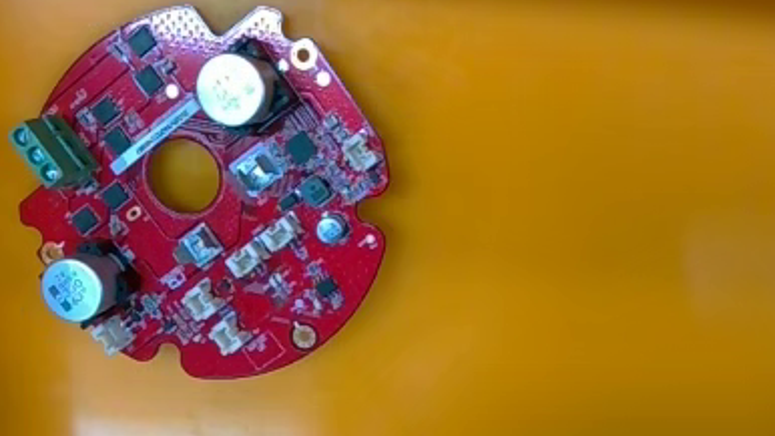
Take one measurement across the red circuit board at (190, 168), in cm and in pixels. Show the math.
Actual size ≈ 9.2 cm
Edges: (103, 38), (312, 350)
Size in pixels = √((312 - 103)² + (350 - 38)²) = 376 px
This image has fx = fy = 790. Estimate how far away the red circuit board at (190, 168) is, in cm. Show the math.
Distance from the camera = focal length × actual size / size in pixels = 790 × 9.2 / 376 = 19.3 cm
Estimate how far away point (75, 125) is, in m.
0.195
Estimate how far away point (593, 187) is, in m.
0.207
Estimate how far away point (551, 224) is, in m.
0.210
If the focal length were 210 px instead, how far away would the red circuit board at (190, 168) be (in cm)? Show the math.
Distance from the camera = focal length × actual size / size in pixels = 210 × 9.2 / 376 = 5.1 cm
